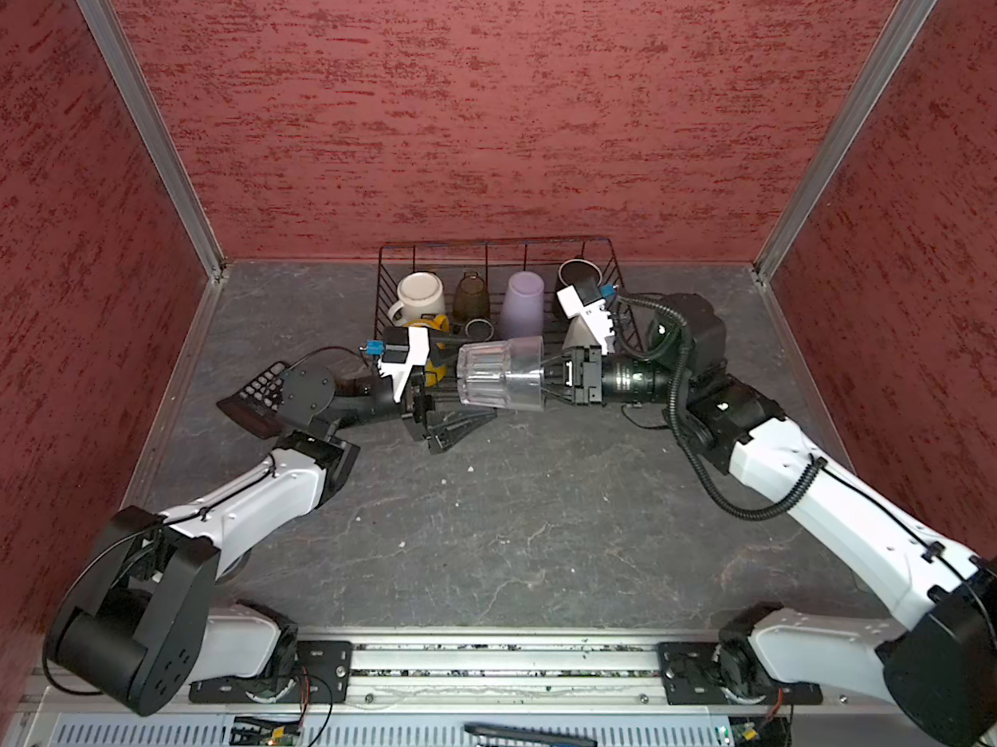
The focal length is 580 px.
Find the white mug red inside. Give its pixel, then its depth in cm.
(419, 295), 104.6 cm
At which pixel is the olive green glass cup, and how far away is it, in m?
(471, 296), 1.054 m
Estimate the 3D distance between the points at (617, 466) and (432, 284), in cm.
45.1
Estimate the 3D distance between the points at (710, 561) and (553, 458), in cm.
27.2
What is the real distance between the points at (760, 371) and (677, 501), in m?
0.329
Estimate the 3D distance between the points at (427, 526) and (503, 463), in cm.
16.0
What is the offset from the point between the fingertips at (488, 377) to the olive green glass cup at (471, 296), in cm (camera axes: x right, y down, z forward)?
-1.7, -10.9, 38.0
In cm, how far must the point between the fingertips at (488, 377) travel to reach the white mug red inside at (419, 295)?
40.4
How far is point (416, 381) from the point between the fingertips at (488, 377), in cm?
8.5
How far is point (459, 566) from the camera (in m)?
0.845
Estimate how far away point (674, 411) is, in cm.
58.0
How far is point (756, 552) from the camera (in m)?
0.865
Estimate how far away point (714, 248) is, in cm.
125.8
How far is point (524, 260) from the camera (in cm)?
114.5
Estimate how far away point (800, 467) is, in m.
0.511
